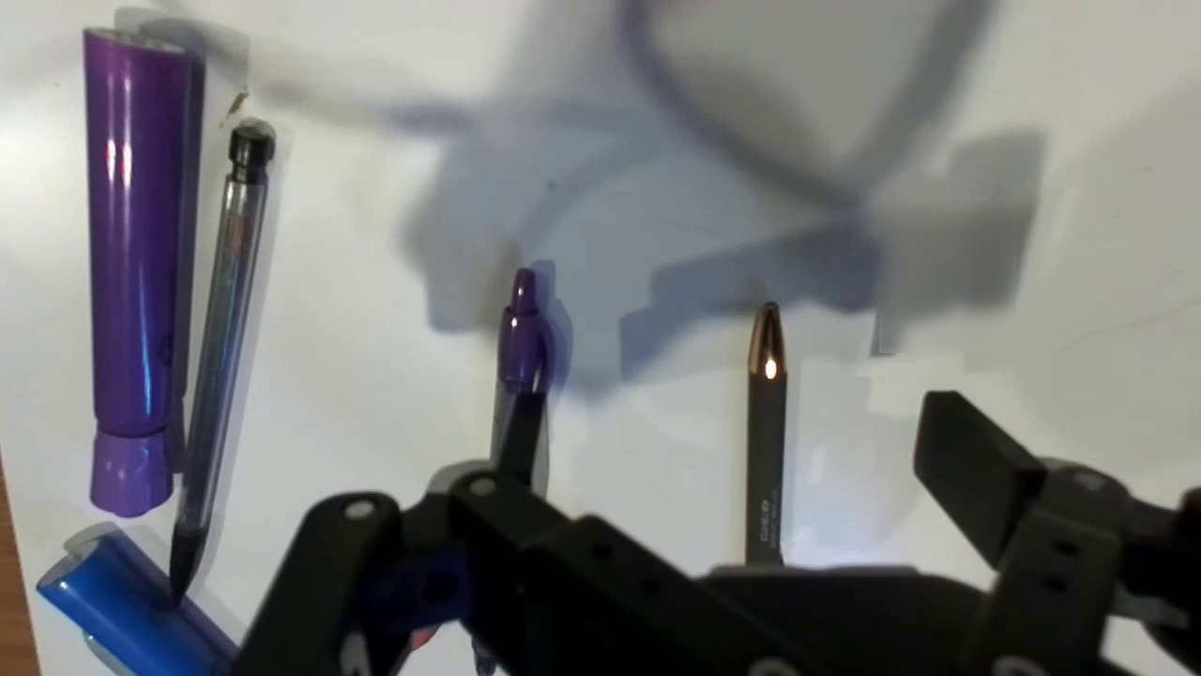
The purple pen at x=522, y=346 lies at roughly 7 in from the camera.
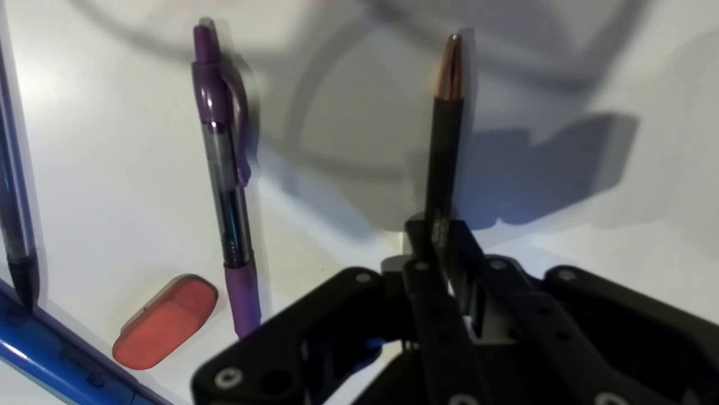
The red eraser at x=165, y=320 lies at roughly 7 in from the camera.
